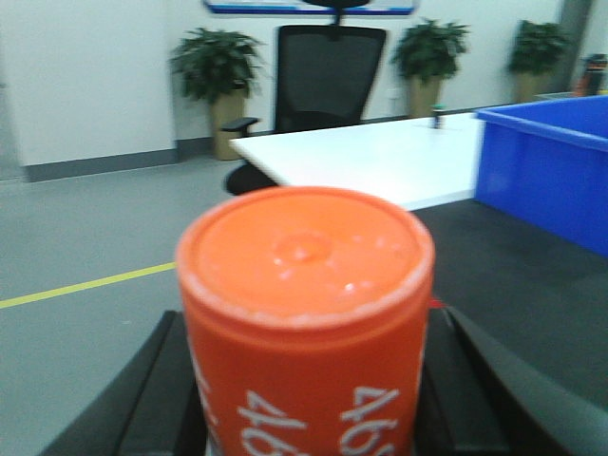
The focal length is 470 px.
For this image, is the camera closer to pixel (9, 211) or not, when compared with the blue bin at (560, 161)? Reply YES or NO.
NO
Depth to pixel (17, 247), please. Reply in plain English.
It's about 2.4m away.
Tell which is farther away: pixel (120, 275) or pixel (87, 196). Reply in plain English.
Pixel (87, 196) is further away.
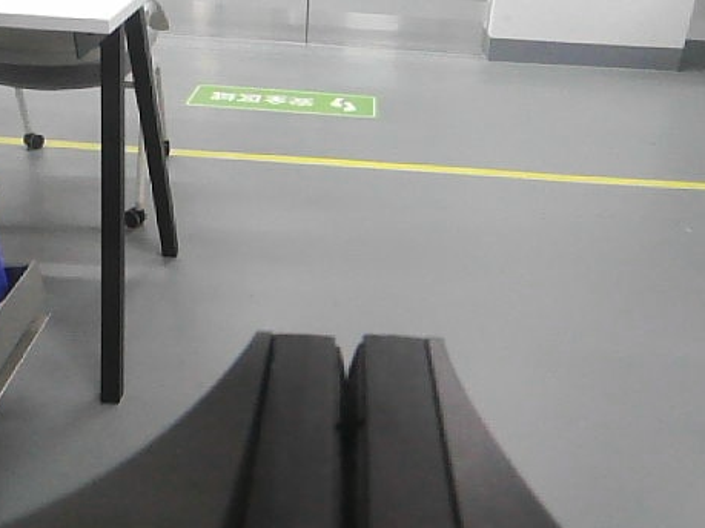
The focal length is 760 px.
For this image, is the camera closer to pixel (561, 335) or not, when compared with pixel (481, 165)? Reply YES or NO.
YES
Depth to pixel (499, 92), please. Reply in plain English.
It's about 3.4m away.
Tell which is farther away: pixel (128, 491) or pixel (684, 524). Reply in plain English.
Pixel (684, 524) is further away.
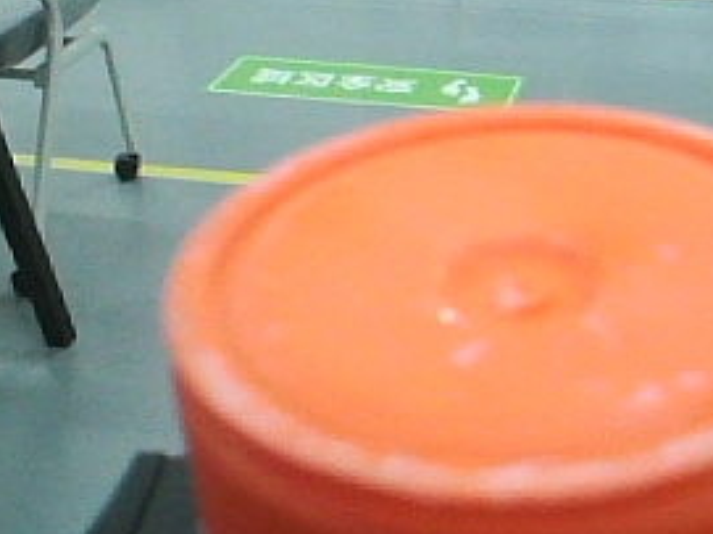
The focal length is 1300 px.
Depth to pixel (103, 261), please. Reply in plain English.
It's about 2.5m away.
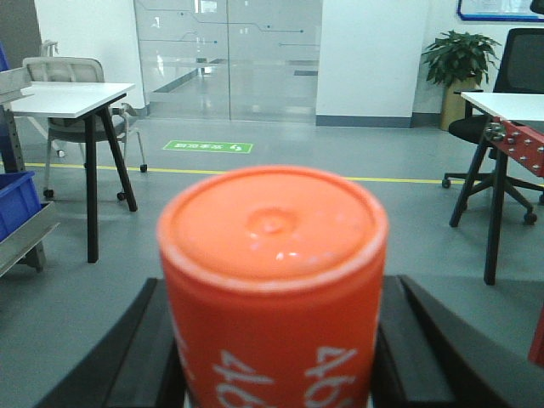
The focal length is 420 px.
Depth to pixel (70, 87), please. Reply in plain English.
It's about 2.2m away.
